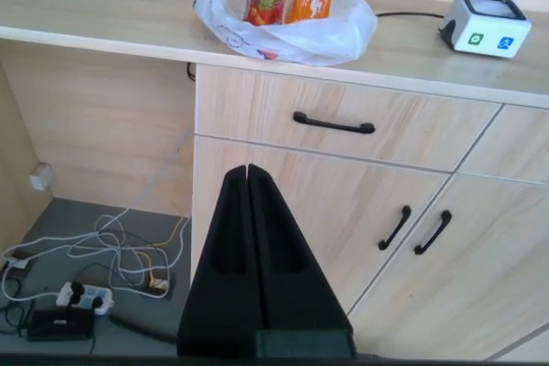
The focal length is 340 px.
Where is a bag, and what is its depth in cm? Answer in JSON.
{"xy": [315, 42], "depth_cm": 41.7}
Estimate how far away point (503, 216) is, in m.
0.628
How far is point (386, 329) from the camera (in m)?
0.957
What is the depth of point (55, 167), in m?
1.340
